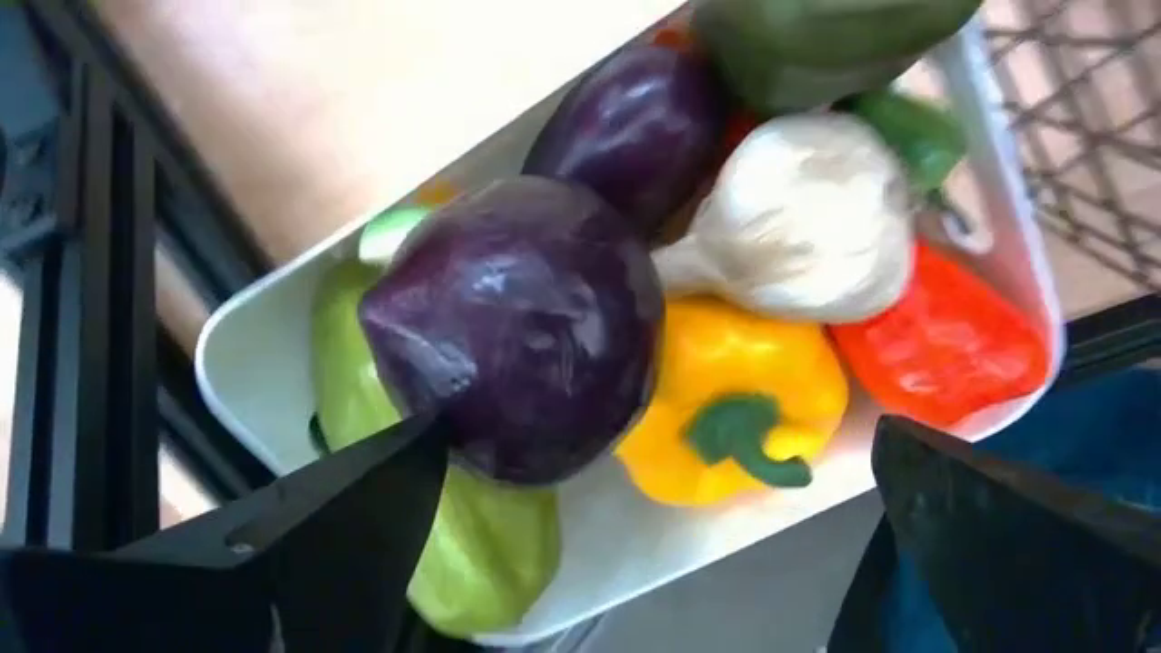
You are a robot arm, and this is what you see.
(1) If you ran a tape measure from the lens to each object, which of the eggplant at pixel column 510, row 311 or the yellow pepper at pixel column 728, row 438 would give the smaller reading?
Solution: The eggplant
(2) If the arm is centered on the eggplant and needs to be centered on the yellow pepper at pixel column 728, row 438, does it move right or left in the camera view?
Solution: Right
(3) If both were identical tools, which would look larger to this wrist camera, the yellow pepper at pixel column 728, row 438 or the eggplant?
Solution: The eggplant
(4) If you reflected this image in a mirror held along its bottom edge, would the reflection show the eggplant to the left or right of the yellow pepper at pixel column 728, row 438?
Solution: Left
